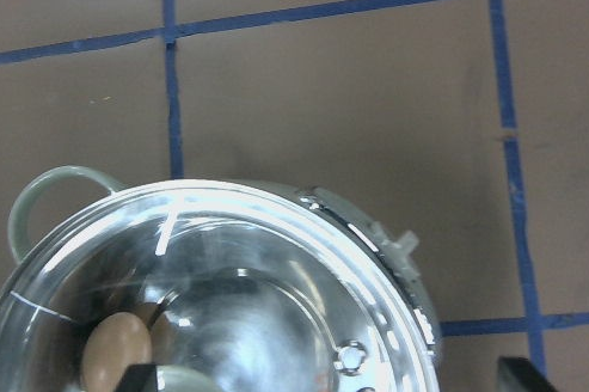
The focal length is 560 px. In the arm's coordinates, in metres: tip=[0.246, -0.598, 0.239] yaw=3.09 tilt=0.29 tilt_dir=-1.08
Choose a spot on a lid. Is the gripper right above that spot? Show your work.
Lid: pixel (257, 298)
Where the gripper would land: (354, 298)
Offset right in the picture ~ -0.061 m
Offset up in the picture ~ 0.005 m
Picture right, in the arm's axes = (cos(yaw), sin(yaw)) = (cos(3.09), sin(3.09)) = (-0.999, 0.052)
Picture up, in the arm's axes = (-sin(yaw), cos(yaw)) = (-0.052, -0.999)
Move = offset right * picture right + offset up * picture up = -0.061 * (-0.999, 0.052) + 0.005 * (-0.052, -0.999) = (0.061, -0.008) m
New position = tip + move = (0.246, -0.598) + (0.061, -0.008) = (0.307, -0.606) m
Distance to move = sqrt(0.061**2 + (-0.008)**2) = 0.062 m
Lined up (within 0.02 m)? 0.062 >= 0.02, so no
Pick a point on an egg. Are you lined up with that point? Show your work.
Egg: pixel (118, 344)
Where the gripper would land: (354, 298)
Offset right in the picture ~ -0.143 m
Offset up in the picture ~ -0.020 m
Picture right, in the arm's axes = (cos(yaw), sin(yaw)) = (cos(3.09), sin(3.09)) = (-0.999, 0.052)
Picture up, in the arm's axes = (-sin(yaw), cos(yaw)) = (-0.052, -0.999)
Move = offset right * picture right + offset up * picture up = -0.143 * (-0.999, 0.052) + (-0.020) * (-0.052, -0.999) = (0.144, 0.013) m
New position = tip + move = (0.246, -0.598) + (0.144, 0.013) = (0.390, -0.585) m
Distance to move = sqrt(0.144**2 + 0.013**2) = 0.145 m
Lined up (within 0.02 m)? 0.145 >= 0.02, so no
